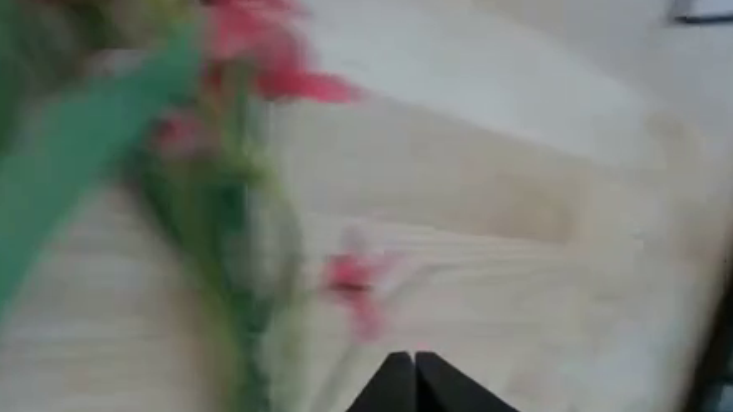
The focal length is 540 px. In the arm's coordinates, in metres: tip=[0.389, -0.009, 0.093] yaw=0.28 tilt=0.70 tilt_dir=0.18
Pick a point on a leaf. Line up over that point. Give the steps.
Leaf: pixel (34, 180)
Going straight down, the gripper lands at: (202, 243)
Gap right in the picture ≈ -0.043 m
Gap up in the picture ≈ 0.028 m
Picture right, in the arm's axes = (cos(yaw), sin(yaw)) = (cos(0.28), sin(0.28)) = (0.961, 0.276)
Picture up, in the arm's axes = (-sin(yaw), cos(yaw)) = (-0.276, 0.961)
Move = gap right × picture right + gap up × picture up = -0.043 × (0.961, 0.276) + 0.028 × (-0.276, 0.961) = (-0.049, 0.015) m
Target = tip + move = (0.389, -0.009) + (-0.049, 0.015) = (0.340, 0.006) m
Length of the move = √((-0.049)² + 0.015²) = 0.051 m
Lined up before moving (within 0.02 m)? 0.051 ≥ 0.02, so no
